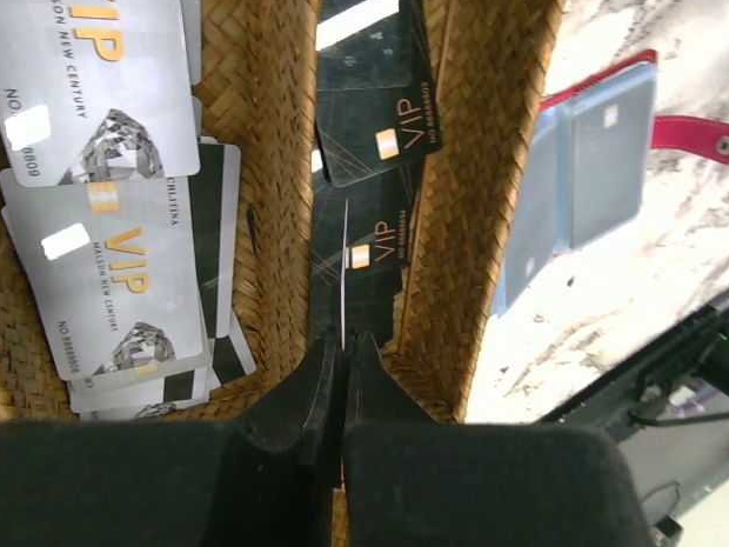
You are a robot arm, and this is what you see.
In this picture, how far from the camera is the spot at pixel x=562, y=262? 30.6 centimeters.
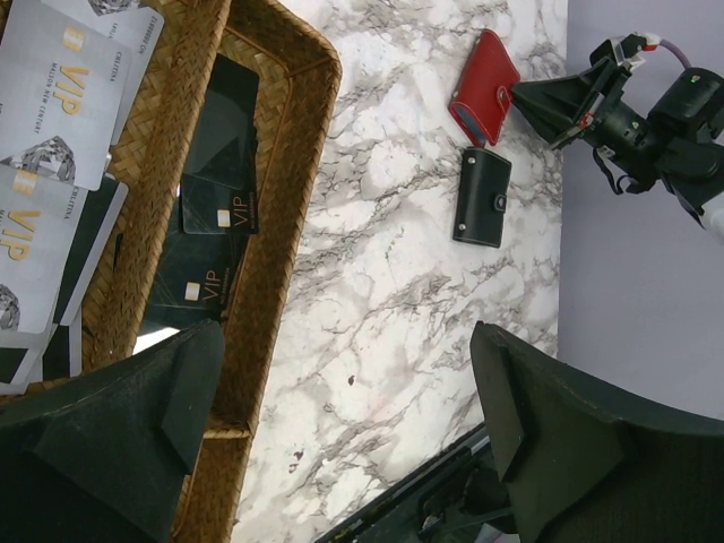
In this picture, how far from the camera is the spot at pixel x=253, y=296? 30.0 centimeters.
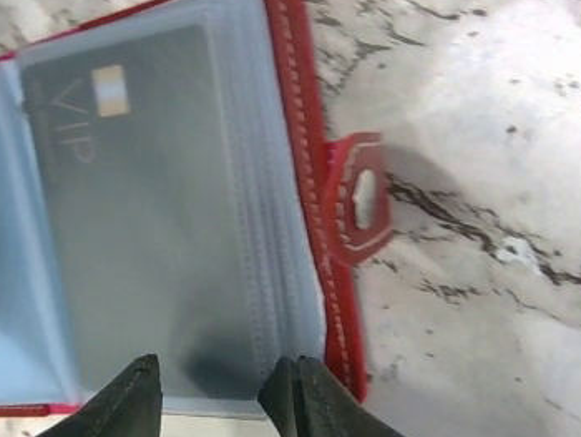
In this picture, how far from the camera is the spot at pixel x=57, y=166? 16.8 centimeters.
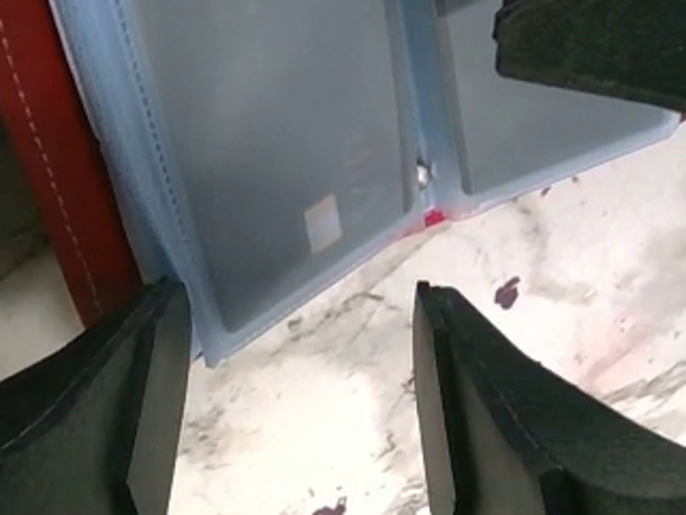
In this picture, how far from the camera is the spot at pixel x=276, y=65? 14.6 centimeters.
